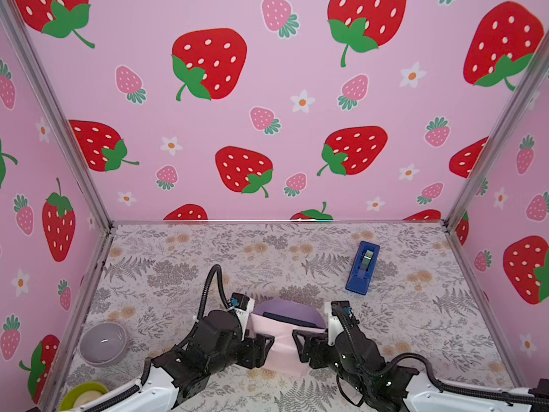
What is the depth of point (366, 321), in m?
1.00
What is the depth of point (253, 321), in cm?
80.6
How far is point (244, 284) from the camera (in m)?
1.08
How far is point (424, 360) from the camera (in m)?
0.64
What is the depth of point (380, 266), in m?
1.13
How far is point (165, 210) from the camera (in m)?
1.24
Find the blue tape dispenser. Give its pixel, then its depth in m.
(362, 269), 1.045 m
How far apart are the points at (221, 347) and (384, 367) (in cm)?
30.0
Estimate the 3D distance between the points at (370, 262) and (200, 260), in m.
0.52
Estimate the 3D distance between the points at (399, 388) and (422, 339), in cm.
40.8
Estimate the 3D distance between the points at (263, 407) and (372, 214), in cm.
74.5
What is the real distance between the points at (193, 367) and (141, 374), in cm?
8.9
